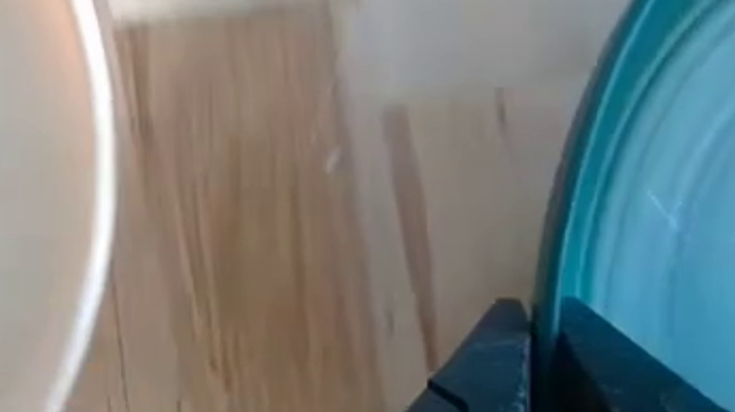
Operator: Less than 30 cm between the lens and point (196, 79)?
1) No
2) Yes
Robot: 2
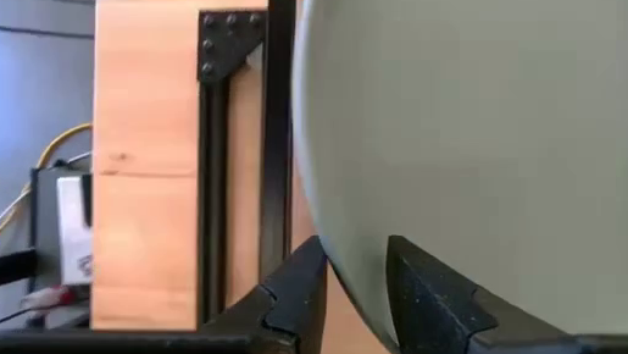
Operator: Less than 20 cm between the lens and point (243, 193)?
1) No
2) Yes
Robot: 1
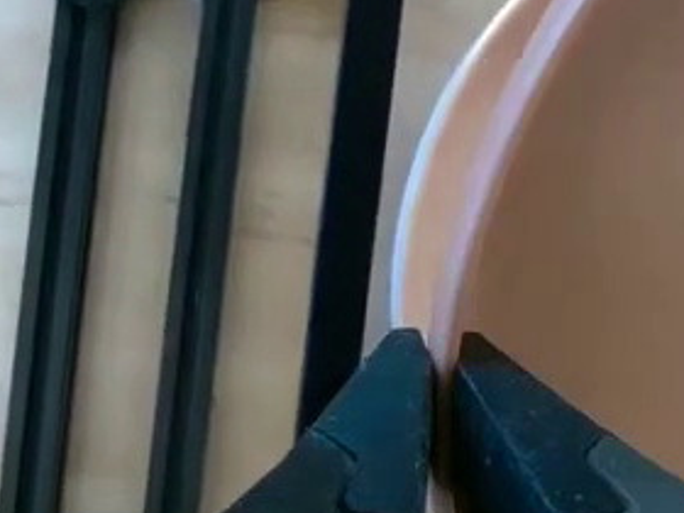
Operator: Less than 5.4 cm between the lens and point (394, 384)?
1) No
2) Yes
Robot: 1
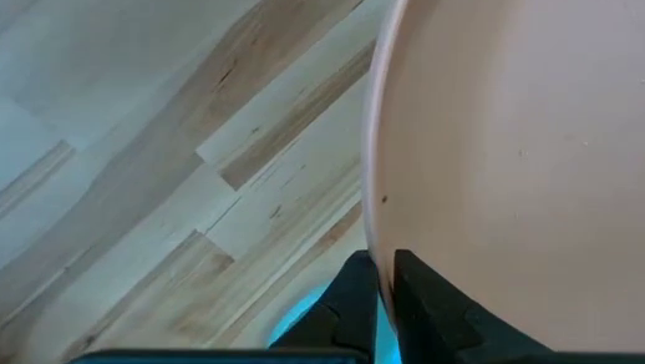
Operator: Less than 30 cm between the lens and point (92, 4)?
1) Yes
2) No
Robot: 1
